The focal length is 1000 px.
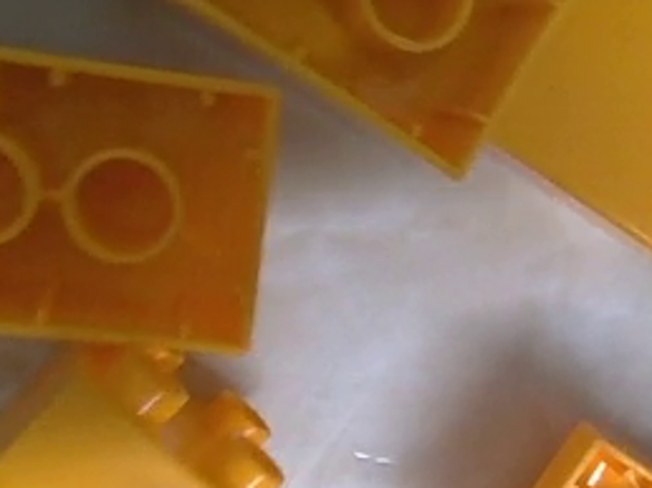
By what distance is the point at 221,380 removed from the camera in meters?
0.14

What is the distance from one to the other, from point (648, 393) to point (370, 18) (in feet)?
0.26

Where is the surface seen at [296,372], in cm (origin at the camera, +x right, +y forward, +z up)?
(-0.4, 14.6, -1.9)

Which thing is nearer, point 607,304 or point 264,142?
point 264,142

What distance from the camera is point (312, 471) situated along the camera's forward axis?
0.488 ft

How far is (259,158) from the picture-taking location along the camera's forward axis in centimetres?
11.6

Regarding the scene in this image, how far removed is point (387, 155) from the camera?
0.14m

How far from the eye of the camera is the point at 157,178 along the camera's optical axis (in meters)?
0.12

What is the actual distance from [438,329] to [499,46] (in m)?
0.05

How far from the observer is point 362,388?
14.8 centimetres

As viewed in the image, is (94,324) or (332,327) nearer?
(94,324)

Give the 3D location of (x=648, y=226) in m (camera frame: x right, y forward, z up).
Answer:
(0.044, 0.133, 0.002)

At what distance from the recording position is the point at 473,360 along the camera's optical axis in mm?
150

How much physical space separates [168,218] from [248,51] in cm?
3.0

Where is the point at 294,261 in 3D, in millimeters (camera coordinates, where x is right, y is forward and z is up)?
(-4, 143, -3)

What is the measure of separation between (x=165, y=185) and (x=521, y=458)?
0.241 ft

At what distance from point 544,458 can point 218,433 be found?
0.185ft

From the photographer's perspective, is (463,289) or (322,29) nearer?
(322,29)

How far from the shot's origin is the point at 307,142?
14.0 cm

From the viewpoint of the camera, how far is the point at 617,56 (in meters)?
0.13
